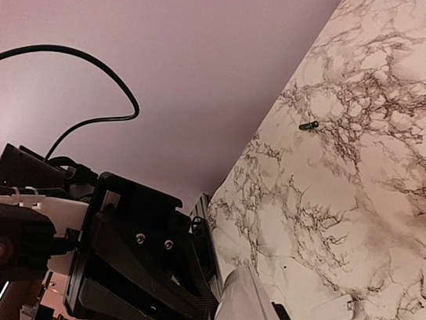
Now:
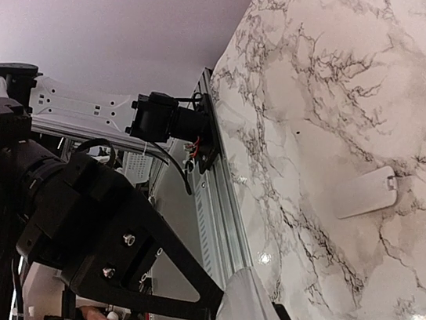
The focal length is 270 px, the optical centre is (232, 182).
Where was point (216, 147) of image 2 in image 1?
[212, 269]
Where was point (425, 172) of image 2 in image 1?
[373, 296]
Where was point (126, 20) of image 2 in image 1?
[140, 141]
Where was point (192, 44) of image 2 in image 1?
[194, 171]
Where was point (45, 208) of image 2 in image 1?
moved
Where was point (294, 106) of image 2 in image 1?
[283, 245]
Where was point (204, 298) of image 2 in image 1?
moved
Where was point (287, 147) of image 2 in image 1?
[275, 277]
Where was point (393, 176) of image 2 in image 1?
[351, 300]
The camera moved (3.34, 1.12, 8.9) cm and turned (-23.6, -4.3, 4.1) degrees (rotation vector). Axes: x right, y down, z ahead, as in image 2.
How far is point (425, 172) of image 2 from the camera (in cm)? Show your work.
Match in image 1: (373, 296)
Lens distortion: too large to triangulate
Estimated depth ≈ 14.0 cm
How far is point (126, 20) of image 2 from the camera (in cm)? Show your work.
Match in image 1: (140, 141)
Lens distortion: too large to triangulate
Estimated depth ≈ 51.2 cm
